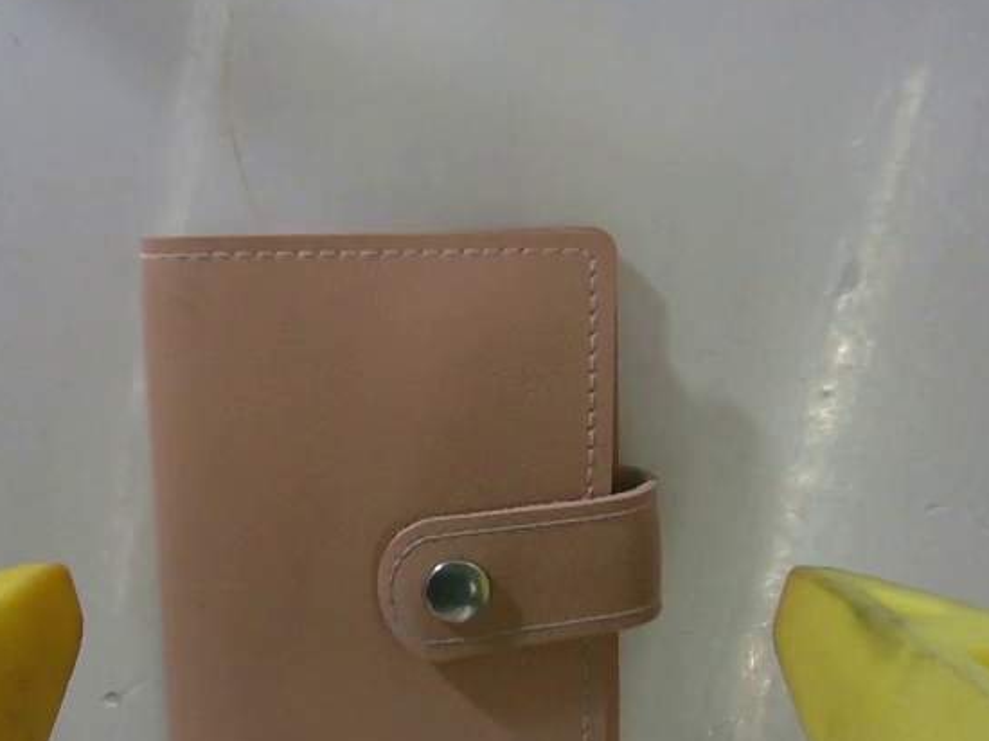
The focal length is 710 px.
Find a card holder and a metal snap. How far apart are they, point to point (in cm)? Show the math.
Card holder: at (367, 439), depth ≈ 10.3 cm
Metal snap: at (457, 592), depth ≈ 10.1 cm
Offset in the image plane ≈ 2.5 cm
Depth offset = 10.3 - 10.1 = 0.2 cm
Total distance = √(offset in the image plane² + depth offset²) = √(2.5² + 0.2²) = 2.5 cm
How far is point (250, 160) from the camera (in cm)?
12.2
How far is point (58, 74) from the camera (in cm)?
12.1
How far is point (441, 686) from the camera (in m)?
0.11
